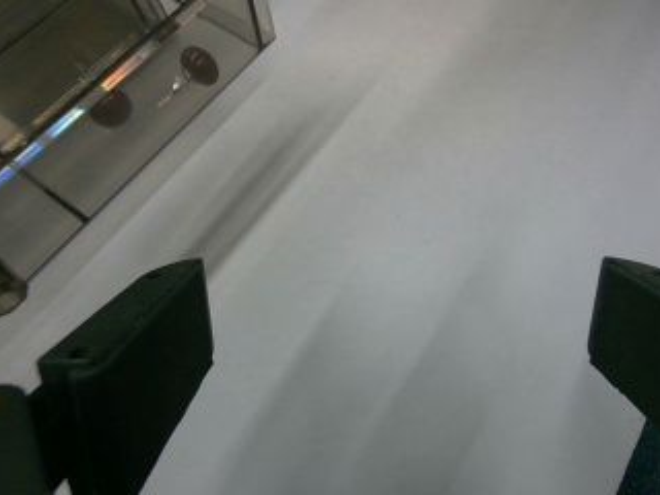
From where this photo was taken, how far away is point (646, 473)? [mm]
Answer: 110 mm.
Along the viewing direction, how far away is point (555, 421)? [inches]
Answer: 4.6 in.
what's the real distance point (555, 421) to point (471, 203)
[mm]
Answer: 71 mm.
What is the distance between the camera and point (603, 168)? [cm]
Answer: 14.8 cm.
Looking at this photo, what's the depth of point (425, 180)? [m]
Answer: 0.154 m.
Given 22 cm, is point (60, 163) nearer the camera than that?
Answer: Yes.
